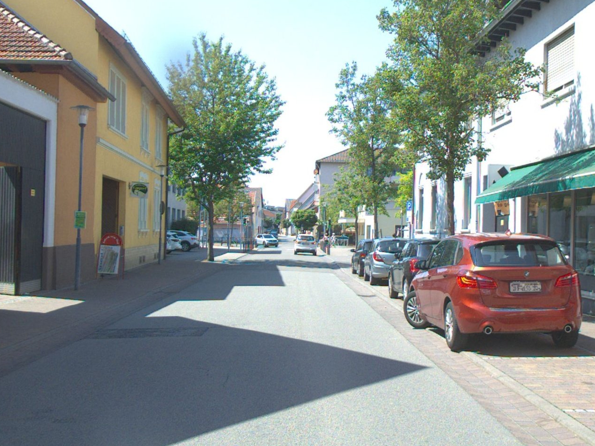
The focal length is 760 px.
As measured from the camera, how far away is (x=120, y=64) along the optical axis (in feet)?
89.9

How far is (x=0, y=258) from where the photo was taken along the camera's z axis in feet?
58.2

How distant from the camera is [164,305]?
49.6 feet

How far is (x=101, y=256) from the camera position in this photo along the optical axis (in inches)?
953

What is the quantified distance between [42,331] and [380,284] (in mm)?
14294

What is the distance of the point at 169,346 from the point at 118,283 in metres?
11.1

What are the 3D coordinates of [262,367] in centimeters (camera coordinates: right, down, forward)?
(-36, 144, 795)

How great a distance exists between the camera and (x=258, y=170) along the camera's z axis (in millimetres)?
44328

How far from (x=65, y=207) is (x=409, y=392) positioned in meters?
15.2

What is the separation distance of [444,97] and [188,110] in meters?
29.0

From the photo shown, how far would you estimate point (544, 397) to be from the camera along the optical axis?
22.4 feet

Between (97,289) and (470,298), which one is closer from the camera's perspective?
(470,298)

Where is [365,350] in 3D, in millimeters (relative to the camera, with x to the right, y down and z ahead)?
(863, 1544, 9638)

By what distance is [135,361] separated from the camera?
814cm

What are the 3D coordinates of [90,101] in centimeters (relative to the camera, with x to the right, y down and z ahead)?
(-614, -344, 2271)

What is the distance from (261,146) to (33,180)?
93.0 ft

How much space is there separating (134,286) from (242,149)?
22017 mm

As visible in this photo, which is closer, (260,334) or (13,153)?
(260,334)

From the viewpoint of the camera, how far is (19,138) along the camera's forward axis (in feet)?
56.6

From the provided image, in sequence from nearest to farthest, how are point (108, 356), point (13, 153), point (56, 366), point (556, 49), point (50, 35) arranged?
point (56, 366)
point (108, 356)
point (13, 153)
point (556, 49)
point (50, 35)

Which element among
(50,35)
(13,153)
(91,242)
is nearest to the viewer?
(13,153)

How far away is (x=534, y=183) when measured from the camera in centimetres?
1515

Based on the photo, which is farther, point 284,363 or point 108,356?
point 108,356
